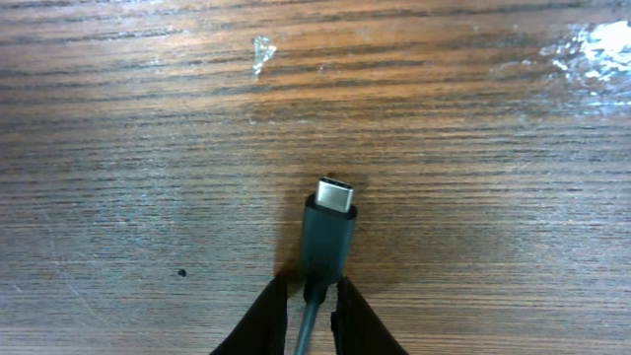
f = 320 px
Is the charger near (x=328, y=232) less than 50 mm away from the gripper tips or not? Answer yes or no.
yes
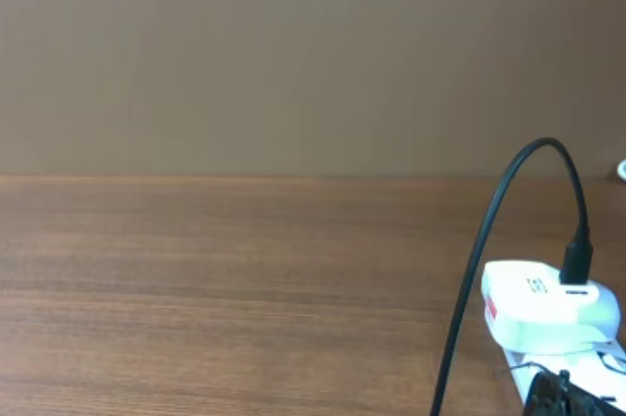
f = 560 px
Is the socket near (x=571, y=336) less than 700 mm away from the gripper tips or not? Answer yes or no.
yes
